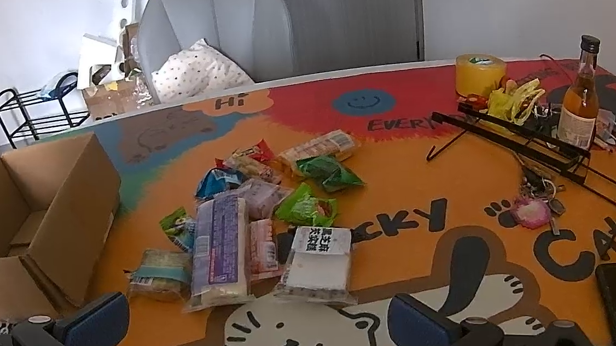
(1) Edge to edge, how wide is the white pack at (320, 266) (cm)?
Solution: That'd be about 5.3 centimetres.
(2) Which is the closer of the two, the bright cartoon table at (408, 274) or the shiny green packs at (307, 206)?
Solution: The bright cartoon table, I think.
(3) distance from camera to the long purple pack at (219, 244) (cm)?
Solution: 36.2 centimetres.
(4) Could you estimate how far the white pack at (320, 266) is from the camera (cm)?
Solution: Its depth is about 33.2 centimetres.
